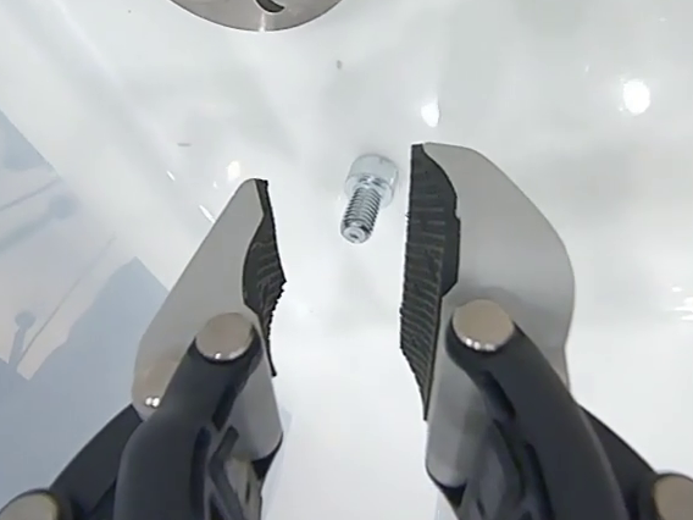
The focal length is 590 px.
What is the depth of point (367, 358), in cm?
21.5
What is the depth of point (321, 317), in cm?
20.2
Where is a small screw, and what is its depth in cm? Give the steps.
Pixel: (372, 178)
Edge pixels: (351, 242), (380, 156)
Apparent size = sqrt((380 - 351)^2 + (242 - 156)^2) = 91 px
Physical size: about 2.3 cm
Distance from the camera = focal length * physical size / apparent size = 590 * 2.3 / 91 = 14.9 cm
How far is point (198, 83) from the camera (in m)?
0.14
